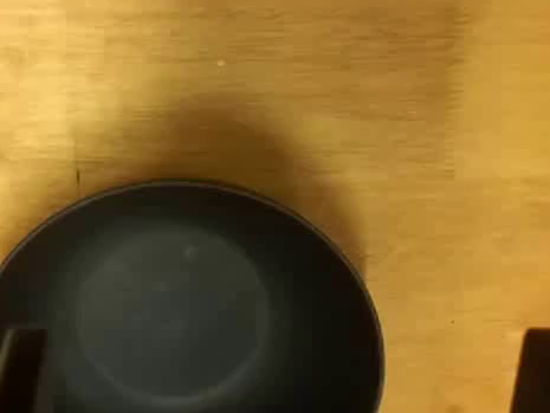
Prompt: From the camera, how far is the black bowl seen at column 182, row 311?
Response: 16.2 inches

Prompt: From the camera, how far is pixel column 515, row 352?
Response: 17.4 inches

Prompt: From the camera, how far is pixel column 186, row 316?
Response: 16.2 inches

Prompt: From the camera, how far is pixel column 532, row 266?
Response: 16.8 inches

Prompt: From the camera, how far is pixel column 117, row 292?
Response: 15.9 inches

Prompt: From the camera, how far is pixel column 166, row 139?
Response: 15.2 inches

